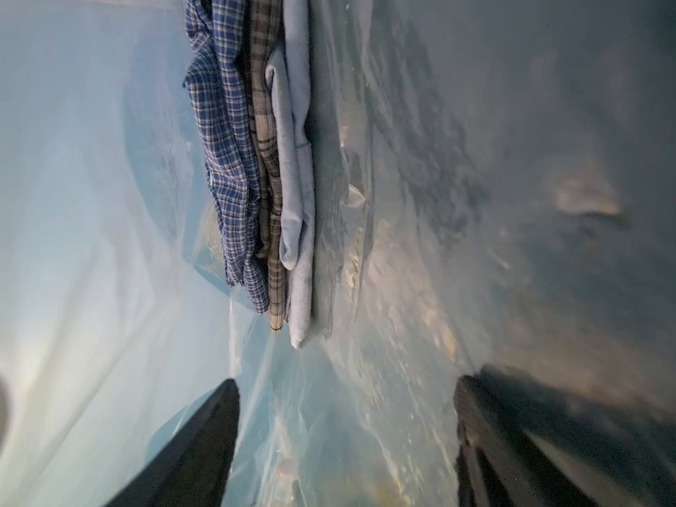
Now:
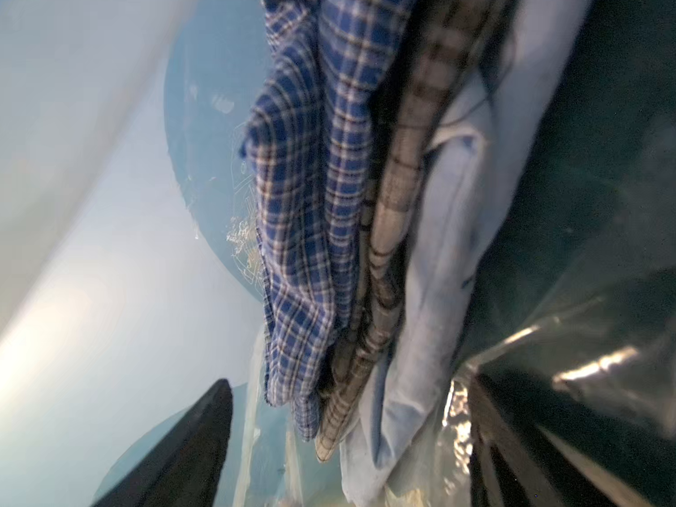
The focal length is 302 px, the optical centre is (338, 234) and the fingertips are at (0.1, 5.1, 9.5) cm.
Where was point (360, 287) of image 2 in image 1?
[260, 168]
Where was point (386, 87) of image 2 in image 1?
[242, 56]
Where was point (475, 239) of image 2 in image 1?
[295, 119]
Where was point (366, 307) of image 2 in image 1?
[267, 182]
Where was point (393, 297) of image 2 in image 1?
[277, 169]
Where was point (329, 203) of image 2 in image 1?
[230, 116]
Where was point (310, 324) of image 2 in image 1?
[237, 195]
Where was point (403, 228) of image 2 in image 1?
[269, 125]
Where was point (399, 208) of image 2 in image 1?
[262, 113]
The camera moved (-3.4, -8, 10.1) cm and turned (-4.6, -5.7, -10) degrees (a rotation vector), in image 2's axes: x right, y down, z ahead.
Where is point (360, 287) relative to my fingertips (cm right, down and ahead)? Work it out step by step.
Same point in image 1: (260, 168)
Lens distortion: small, but non-square pixels can throw off triangulation
Estimated depth: about 10.9 cm
Right of the camera = (x - centre x) * depth / focal length = (360 - 338) * 10.9 / 302 = 0.8 cm
Down from the camera = (y - centre y) * depth / focal length = (287 - 234) * 10.9 / 302 = 1.9 cm
From the fingertips = (right, down, depth) - fingertips = (0.8, 1.9, 10.9) - (0.1, 5.1, 9.5) = (0.7, -3.2, 1.4) cm
Between the fingers? no
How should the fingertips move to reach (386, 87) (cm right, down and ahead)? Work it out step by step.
Same point in image 1: (242, 56)
Lens distortion: small, but non-square pixels can throw off triangulation
Estimated depth: about 7.9 cm
Right of the camera: about 1.2 cm
Down from the camera: about -3.6 cm
From the fingertips = (right, down, depth) - fingertips = (1.2, -3.6, 7.9) - (0.1, 5.1, 9.5) = (1.1, -8.7, -1.6) cm
Between the fingers? no
